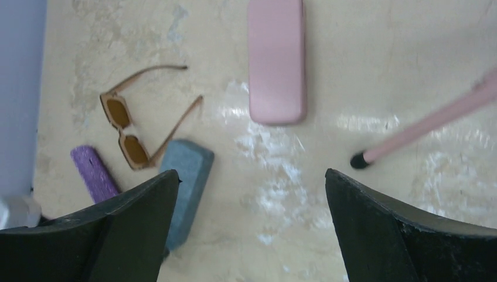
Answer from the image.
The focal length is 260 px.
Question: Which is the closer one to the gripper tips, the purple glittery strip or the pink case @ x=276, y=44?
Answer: the pink case

